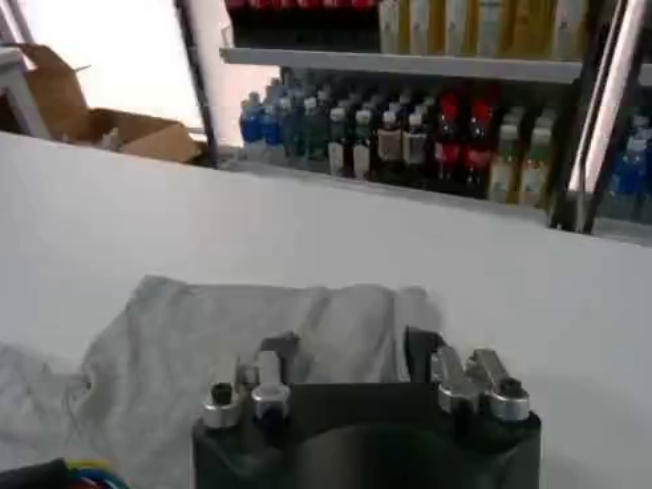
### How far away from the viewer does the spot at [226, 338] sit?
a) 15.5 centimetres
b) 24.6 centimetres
b)

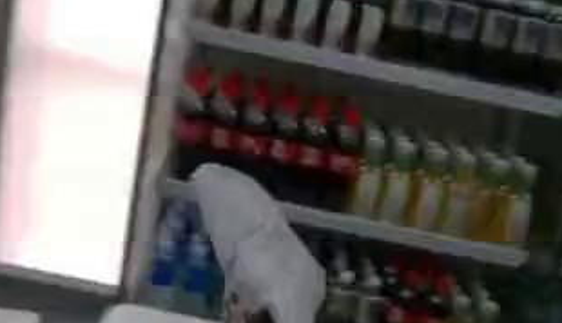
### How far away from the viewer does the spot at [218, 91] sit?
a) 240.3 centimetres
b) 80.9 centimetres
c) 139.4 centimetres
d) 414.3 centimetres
c)

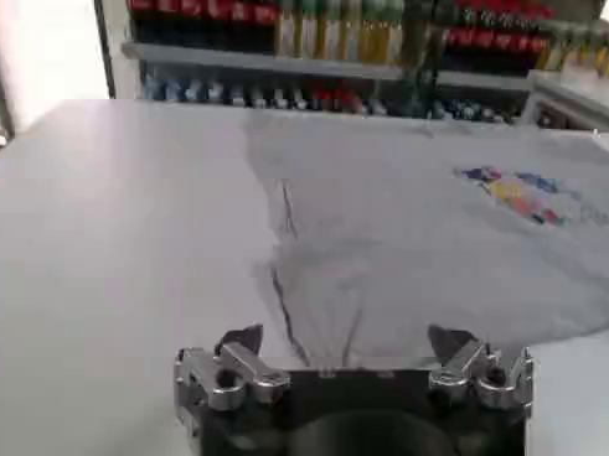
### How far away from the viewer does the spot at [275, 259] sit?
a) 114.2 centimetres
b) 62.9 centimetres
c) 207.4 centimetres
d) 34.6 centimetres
d)

